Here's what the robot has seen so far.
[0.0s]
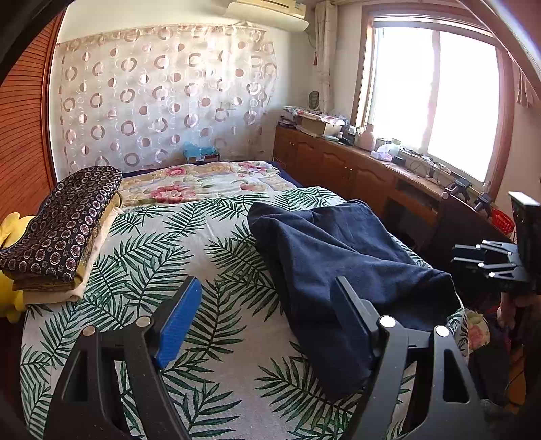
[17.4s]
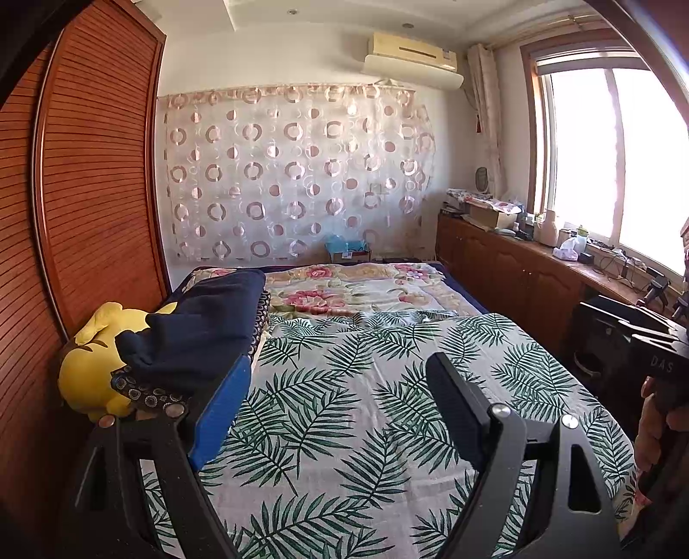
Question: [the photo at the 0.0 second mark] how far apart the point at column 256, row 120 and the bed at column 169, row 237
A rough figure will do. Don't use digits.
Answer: One thousand nine hundred sixty-four millimetres

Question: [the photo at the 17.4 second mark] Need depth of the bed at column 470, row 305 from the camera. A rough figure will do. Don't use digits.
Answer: One thousand one hundred twenty-four millimetres

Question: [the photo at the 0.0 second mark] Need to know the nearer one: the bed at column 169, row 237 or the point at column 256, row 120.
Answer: The bed at column 169, row 237

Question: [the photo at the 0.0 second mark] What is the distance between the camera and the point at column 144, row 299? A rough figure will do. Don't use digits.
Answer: Two hundred one millimetres

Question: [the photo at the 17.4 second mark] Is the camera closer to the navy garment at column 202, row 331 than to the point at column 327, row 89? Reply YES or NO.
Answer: YES

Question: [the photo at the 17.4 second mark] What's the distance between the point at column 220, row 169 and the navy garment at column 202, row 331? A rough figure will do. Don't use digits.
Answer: One thousand eight hundred forty-eight millimetres

